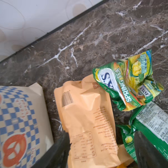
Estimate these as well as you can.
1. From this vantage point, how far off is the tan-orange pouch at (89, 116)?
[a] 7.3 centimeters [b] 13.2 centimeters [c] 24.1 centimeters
c
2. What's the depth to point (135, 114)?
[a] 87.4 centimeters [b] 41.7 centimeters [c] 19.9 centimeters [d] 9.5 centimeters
c
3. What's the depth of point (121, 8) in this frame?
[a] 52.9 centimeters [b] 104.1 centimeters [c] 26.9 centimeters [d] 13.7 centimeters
c
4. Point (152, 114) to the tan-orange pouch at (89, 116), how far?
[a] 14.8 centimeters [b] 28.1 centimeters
a
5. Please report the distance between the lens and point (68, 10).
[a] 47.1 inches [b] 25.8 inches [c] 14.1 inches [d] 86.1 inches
c
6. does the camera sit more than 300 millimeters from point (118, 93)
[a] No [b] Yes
a
